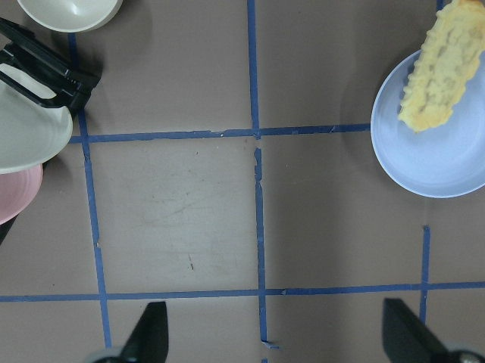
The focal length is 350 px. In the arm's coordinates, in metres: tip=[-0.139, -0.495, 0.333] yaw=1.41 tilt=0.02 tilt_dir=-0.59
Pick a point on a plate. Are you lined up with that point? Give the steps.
Plate: pixel (438, 162)
Going straight down, the gripper lands at: (257, 190)
Error right in the image ~ 0.250 m
Error up in the image ~ 0.037 m
Image right, in the arm's axes = (cos(yaw), sin(yaw)) = (cos(1.41), sin(1.41)) = (0.160, 0.987)
Image up, in the arm's axes = (-sin(yaw), cos(yaw)) = (-0.987, 0.160)
Move = error right * image right + error up * image up = 0.250 * (0.160, 0.987) + 0.037 * (-0.987, 0.160) = (0.003, 0.253) m
Target = tip + move = (-0.139, -0.495) + (0.003, 0.253) = (-0.136, -0.242) m
Distance to move = sqrt(0.003**2 + 0.253**2) = 0.253 m
Lined up (within 0.02 m)? 0.253 >= 0.02, so no
